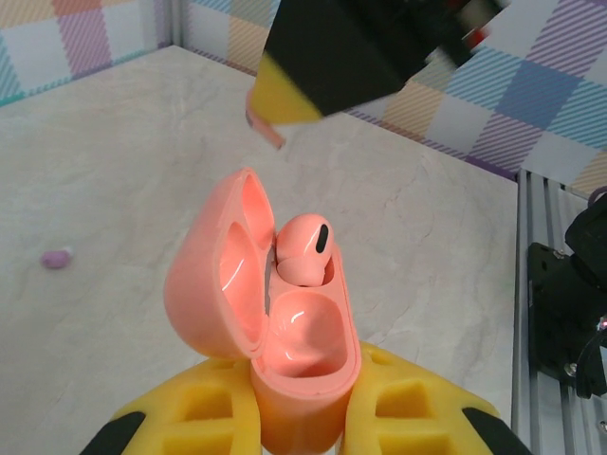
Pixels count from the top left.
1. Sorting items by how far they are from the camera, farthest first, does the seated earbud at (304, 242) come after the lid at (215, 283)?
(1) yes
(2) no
2
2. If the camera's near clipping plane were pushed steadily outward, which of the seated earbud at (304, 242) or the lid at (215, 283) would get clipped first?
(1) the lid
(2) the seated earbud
1
